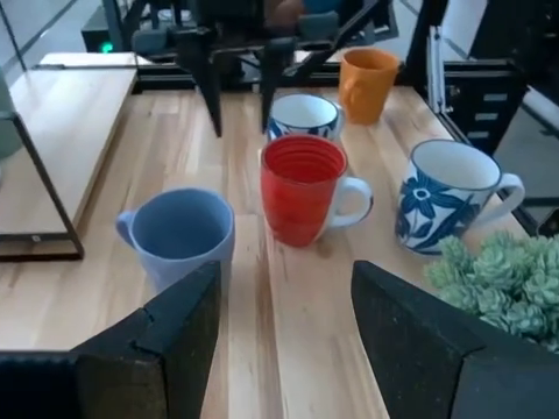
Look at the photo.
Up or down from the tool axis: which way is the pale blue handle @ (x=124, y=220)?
Shift down.
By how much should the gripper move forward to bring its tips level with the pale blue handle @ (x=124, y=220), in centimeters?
22.6 cm ahead.
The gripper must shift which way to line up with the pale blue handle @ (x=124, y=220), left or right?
Left, judging by the image.
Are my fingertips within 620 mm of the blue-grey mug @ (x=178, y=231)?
Yes.
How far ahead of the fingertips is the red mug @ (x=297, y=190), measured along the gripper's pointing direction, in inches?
9.8 in from the fingertips.
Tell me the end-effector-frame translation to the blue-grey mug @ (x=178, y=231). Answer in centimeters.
Move the gripper 8.9 cm to the left, 8.9 cm down and 24.8 cm forward.
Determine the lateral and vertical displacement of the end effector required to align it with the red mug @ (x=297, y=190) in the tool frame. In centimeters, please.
To center the red mug @ (x=297, y=190) on the tool axis, the gripper moves 2.7 cm to the right and 4.7 cm down.
